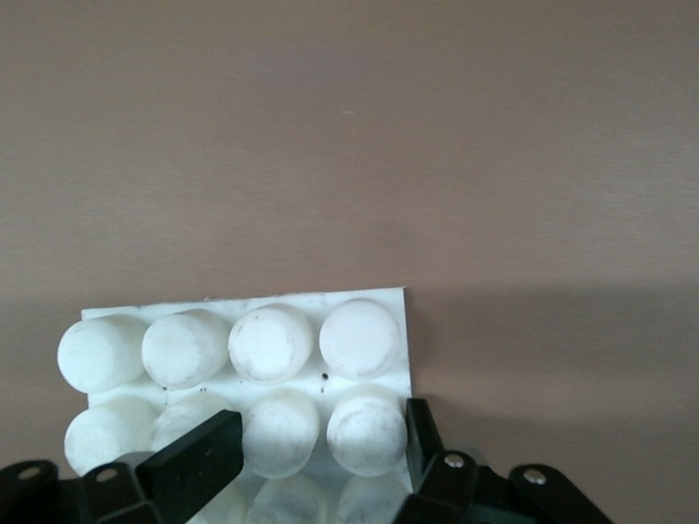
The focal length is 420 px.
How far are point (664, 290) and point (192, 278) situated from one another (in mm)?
178

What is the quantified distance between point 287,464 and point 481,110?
0.144m

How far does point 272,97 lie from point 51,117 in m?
0.094

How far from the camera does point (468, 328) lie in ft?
0.519

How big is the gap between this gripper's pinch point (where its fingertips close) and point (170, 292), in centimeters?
7.9

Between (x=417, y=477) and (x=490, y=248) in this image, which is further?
(x=490, y=248)

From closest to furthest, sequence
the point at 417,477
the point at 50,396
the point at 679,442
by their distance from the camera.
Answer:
the point at 417,477, the point at 679,442, the point at 50,396

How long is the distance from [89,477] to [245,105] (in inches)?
5.27

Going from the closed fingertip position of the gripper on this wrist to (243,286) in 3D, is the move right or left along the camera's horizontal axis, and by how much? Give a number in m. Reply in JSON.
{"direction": "left", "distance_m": 0.032}

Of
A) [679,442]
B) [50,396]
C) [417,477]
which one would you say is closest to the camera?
[417,477]

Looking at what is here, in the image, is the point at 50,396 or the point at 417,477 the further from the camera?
the point at 50,396

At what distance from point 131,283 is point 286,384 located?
77mm

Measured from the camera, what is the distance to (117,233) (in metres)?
0.172

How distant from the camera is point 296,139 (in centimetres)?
16.5

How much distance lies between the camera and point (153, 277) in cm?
17.0

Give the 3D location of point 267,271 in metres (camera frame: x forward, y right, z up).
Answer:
(0.166, -0.033, -0.003)

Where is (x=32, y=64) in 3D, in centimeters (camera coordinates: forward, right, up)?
(17.5, -13.4, 8.3)

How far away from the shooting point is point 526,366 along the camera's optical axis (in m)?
0.156

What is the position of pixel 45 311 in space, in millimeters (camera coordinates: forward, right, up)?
(175, -128, -20)

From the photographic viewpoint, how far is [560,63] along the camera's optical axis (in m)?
0.156

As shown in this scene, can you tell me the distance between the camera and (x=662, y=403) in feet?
0.498

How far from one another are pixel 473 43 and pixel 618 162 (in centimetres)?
7.0

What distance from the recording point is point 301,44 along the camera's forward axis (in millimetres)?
165

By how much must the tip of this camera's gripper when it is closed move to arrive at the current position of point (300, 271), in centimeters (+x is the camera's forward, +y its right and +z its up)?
(0.1, -0.9, 5.7)

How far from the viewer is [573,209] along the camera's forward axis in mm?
155
